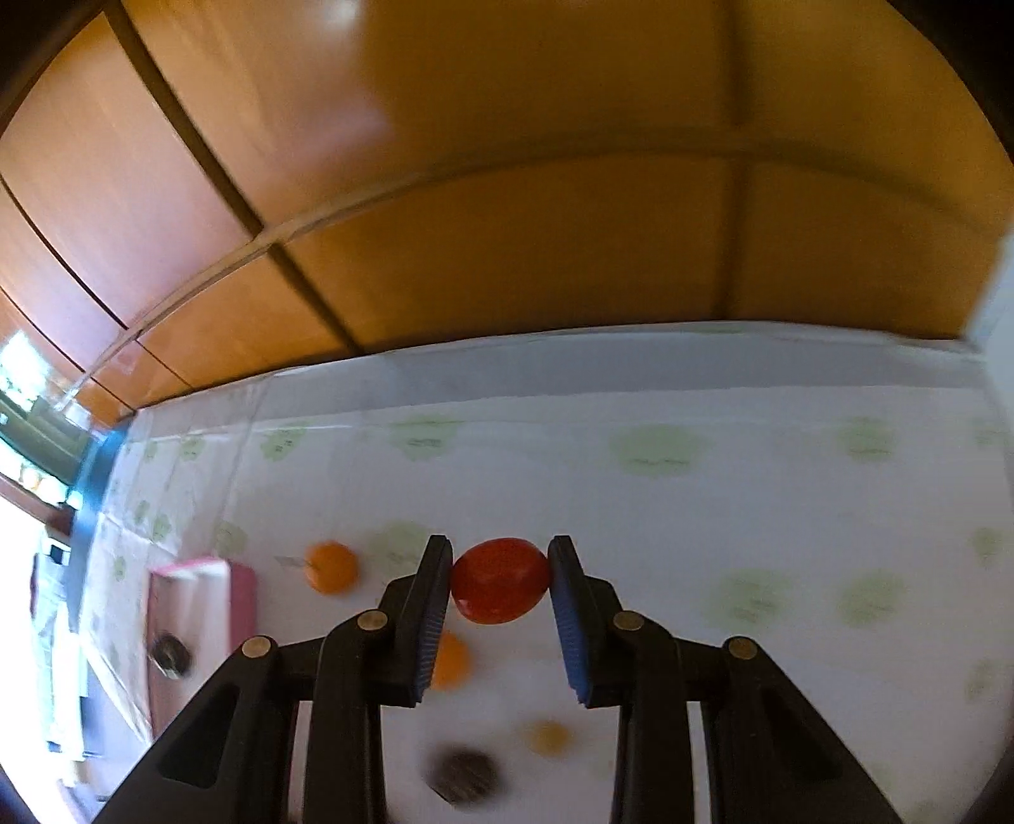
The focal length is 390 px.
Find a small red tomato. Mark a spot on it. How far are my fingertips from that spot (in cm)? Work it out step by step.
Where the fingertips would meet: at (502, 549), depth ≈ 12.9 cm
Small red tomato: at (501, 576), depth ≈ 10.2 cm
Forward = object depth - fingertip depth = 10.2 - 12.9 = -2.7 cm
Right of the fingertips ≈ -0.1 cm
Down from the fingertips ≈ 0.0 cm
Straight-line distance = √(forward² + right² + down²) = √((-2.7)² + (-0.1)² + 0.0²) = 2.7 cm
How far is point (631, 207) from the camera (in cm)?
22.4
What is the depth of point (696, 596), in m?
0.198
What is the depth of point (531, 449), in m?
0.274
